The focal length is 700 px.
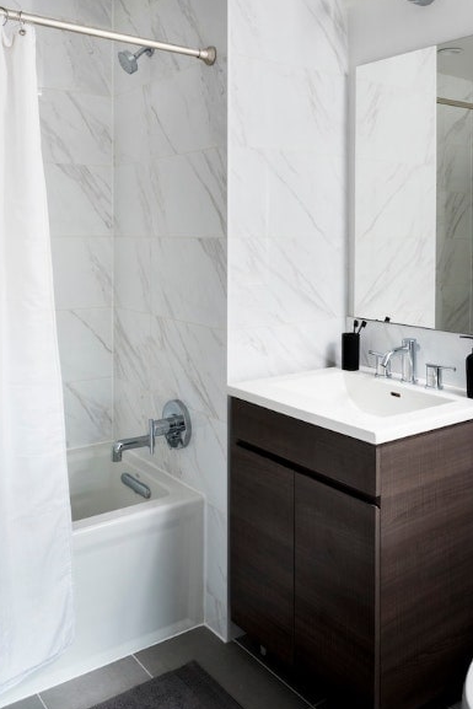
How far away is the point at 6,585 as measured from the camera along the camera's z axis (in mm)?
1963

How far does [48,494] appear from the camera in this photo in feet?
6.62

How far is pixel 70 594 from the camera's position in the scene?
211 centimetres

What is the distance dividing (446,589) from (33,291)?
4.66ft

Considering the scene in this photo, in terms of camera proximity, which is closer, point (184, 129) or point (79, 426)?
point (184, 129)

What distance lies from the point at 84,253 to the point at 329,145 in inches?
44.5

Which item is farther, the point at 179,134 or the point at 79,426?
the point at 79,426

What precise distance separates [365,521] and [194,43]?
1.66 metres

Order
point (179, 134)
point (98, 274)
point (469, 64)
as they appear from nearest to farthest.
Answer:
point (469, 64) < point (179, 134) < point (98, 274)

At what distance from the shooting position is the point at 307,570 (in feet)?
6.69

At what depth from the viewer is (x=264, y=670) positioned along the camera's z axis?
2265 mm

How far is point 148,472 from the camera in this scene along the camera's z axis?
2786 millimetres

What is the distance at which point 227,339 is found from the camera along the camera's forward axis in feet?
7.64

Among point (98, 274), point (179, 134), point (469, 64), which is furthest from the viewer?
point (98, 274)

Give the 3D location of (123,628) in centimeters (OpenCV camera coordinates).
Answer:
(-38, 93, 238)

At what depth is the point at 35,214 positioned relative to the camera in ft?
6.33

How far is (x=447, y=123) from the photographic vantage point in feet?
7.28

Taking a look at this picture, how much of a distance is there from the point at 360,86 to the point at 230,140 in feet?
1.92

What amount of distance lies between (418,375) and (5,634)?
1503 mm

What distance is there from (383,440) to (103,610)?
1178mm

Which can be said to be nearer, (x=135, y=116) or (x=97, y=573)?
(x=97, y=573)

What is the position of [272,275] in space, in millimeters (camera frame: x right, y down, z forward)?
(123, -269, 2418)

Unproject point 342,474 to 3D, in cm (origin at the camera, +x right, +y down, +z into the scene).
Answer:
(28, 32, 188)
